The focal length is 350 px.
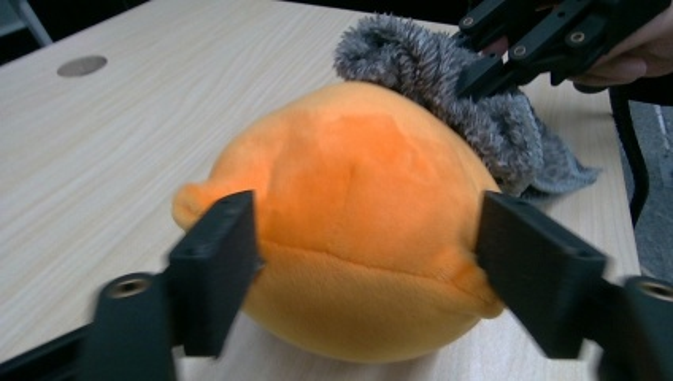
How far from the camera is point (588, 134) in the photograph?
27.5 centimetres

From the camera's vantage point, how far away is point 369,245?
0.085 metres

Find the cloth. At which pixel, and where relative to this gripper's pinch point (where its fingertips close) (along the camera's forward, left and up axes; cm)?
(475, 119), offset (4.4, -5.4, 4.0)

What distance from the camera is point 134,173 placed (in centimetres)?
25.5

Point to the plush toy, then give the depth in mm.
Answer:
(356, 238), 86 mm

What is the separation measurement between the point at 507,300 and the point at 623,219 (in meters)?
0.196

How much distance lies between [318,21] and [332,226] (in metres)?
0.419

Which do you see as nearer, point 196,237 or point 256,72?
point 196,237

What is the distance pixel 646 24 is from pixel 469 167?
0.492 ft

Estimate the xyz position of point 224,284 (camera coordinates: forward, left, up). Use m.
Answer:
(0.069, 0.023, -0.019)

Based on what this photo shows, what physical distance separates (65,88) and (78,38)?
128 mm

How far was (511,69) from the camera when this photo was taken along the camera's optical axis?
0.159m

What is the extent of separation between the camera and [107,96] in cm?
33.2

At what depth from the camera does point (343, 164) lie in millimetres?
89

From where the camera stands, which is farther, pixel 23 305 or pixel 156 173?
pixel 156 173

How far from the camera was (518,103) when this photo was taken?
15.7 centimetres

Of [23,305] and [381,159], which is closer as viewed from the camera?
[381,159]

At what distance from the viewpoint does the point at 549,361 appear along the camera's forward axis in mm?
160

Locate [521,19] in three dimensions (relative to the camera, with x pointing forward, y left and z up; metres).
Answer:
(0.188, -0.102, 0.094)
